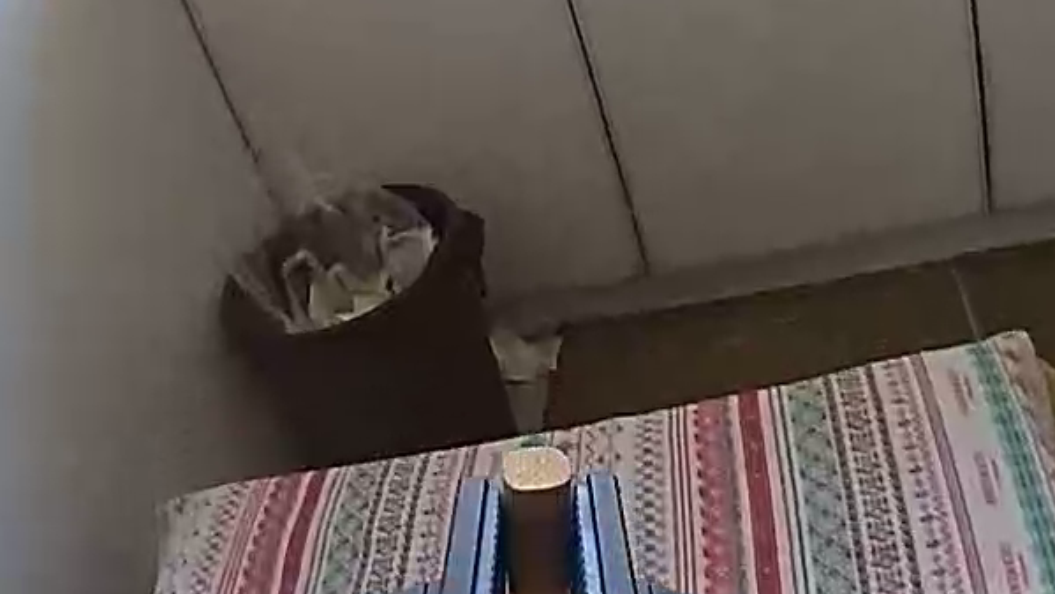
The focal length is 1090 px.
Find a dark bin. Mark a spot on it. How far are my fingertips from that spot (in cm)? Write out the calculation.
Where the fingertips would meet: at (548, 548), depth: about 12.9 cm
Dark bin: at (384, 385), depth: about 101.5 cm
Ahead = object depth - fingertip depth = 101.5 - 12.9 = 88.6 cm
Right of the fingertips: about -14.7 cm
Down from the fingertips: about 9.2 cm
Total distance = sqrt(ahead^2 + right^2 + down^2) = sqrt(88.6^2 + (-14.7)^2 + 9.2^2) = 90.3 cm
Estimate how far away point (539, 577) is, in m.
0.12
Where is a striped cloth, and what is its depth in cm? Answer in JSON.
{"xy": [885, 519], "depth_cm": 59.4}
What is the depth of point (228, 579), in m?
0.69
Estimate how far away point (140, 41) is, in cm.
100.7
